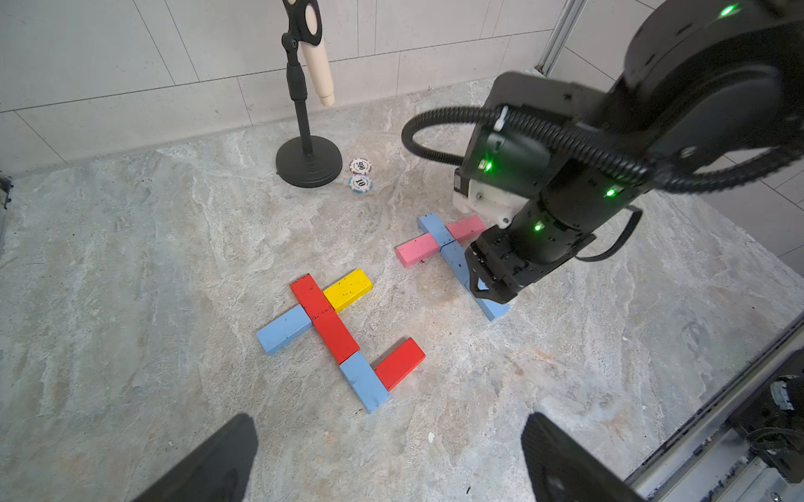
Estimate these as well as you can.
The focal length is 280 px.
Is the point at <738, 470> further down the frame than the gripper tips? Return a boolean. True.
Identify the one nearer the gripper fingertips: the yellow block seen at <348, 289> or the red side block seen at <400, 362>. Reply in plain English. Given the yellow block seen at <348, 289> and the red side block seen at <400, 362>, the closer one to the gripper is the red side block.
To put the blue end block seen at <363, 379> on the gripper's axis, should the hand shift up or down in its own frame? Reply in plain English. In the gripper's own frame, the vertical direction toward the blue end block seen at <363, 379> is down.
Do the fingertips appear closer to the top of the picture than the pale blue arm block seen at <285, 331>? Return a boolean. False.
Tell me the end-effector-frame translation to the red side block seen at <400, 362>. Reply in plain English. The TCP reaches the red side block seen at <400, 362> after a tool-frame translation of 1.2 centimetres right, 16.2 centimetres down and 18.4 centimetres forward.
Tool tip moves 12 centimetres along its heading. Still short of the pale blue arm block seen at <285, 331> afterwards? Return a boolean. true
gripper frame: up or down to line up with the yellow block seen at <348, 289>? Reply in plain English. In the tool frame, the vertical direction toward the yellow block seen at <348, 289> is down.
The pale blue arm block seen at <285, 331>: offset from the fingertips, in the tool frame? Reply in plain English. Measured from the fingertips in the end effector's frame, the pale blue arm block seen at <285, 331> lies 12.5 centimetres left, 13.3 centimetres down and 20.3 centimetres forward.
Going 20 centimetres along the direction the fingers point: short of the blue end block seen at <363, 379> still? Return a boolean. false
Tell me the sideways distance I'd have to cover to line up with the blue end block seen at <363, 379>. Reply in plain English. In the left-right direction, the blue end block seen at <363, 379> is displaced from the claw by 3.1 centimetres left.
